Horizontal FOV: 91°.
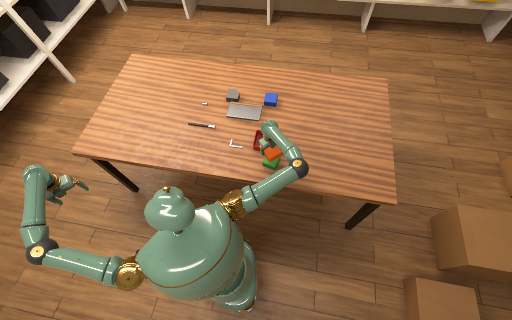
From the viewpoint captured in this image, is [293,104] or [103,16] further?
[103,16]

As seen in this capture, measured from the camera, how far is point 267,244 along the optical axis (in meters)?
2.114

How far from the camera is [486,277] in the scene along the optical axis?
187.0 centimetres

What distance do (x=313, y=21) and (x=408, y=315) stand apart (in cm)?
356.2

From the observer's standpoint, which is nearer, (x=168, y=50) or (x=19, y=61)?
(x=19, y=61)

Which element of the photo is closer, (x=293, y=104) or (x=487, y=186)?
(x=293, y=104)

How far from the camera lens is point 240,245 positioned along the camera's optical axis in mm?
1025

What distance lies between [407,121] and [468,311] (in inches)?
68.62

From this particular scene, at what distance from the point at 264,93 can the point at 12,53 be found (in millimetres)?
2824

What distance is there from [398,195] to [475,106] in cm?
148.3

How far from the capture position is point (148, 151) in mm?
1664

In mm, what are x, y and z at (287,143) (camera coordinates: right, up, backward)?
(146, 77, -1163)

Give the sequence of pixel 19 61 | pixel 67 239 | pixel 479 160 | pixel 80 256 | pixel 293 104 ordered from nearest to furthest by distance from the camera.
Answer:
pixel 80 256
pixel 293 104
pixel 67 239
pixel 479 160
pixel 19 61

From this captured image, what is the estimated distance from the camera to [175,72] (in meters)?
2.018

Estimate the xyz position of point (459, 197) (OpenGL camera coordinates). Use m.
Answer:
(1.821, -0.335, -2.239)

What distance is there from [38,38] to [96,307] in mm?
2750

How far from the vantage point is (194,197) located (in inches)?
92.38

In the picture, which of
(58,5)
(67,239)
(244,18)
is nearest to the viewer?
(67,239)

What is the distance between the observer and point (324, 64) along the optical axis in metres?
3.128

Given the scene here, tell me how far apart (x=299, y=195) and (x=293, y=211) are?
0.165 meters

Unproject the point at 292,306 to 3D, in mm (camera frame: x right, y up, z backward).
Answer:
(276, -1106, -1889)

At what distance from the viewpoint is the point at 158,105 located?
73.06 inches

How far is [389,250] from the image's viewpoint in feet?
6.727
